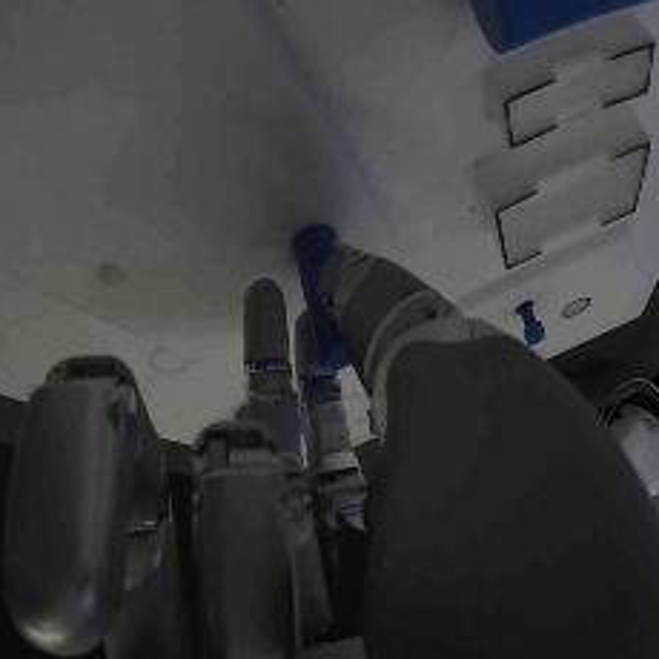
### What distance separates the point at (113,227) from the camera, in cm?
11.5 cm

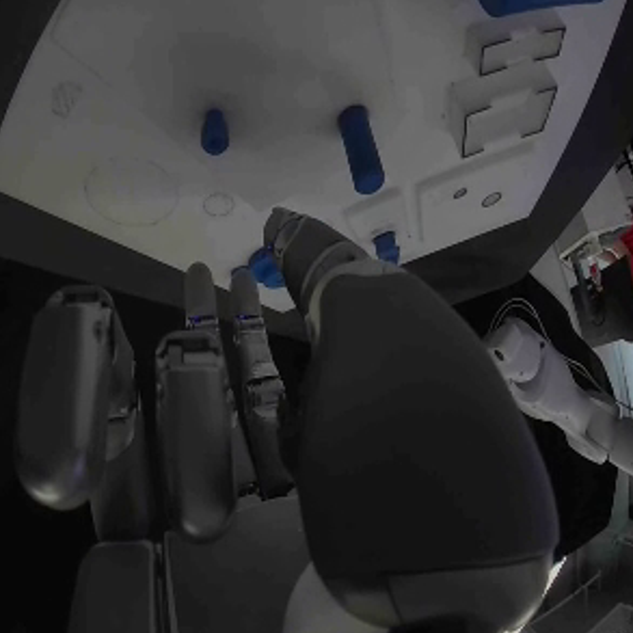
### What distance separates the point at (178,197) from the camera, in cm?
18.1 cm

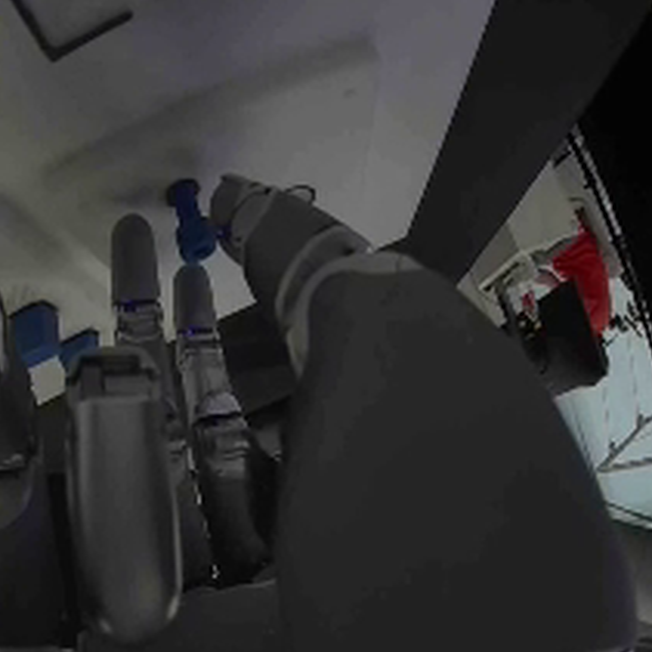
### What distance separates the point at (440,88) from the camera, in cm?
16.2 cm

